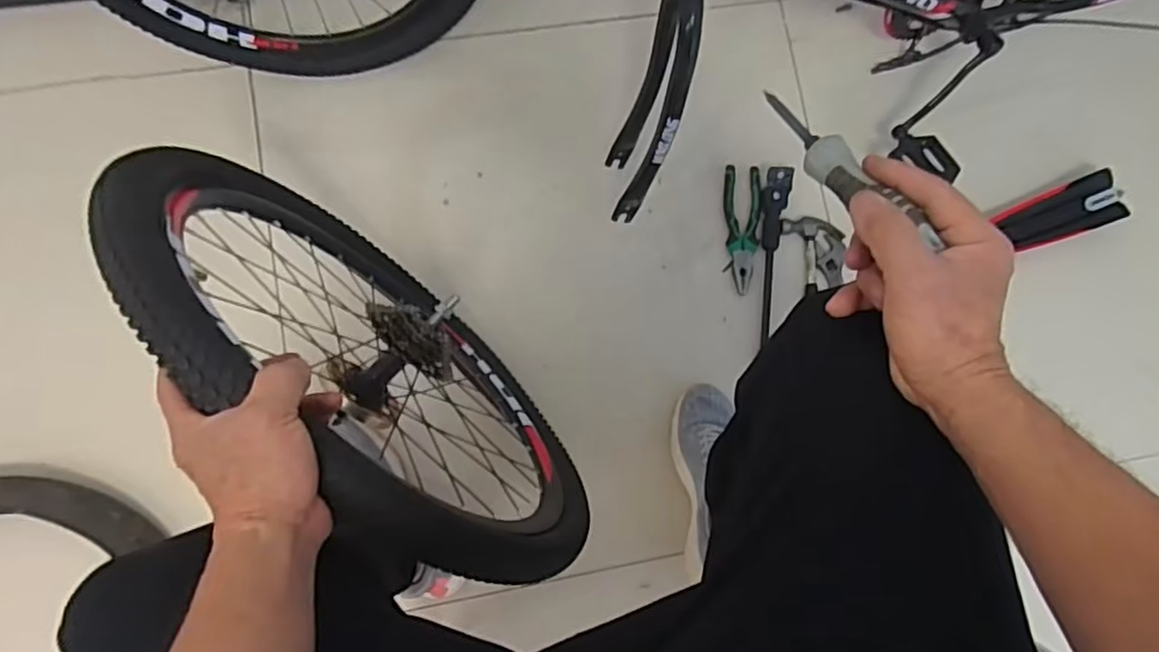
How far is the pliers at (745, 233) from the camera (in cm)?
97.4
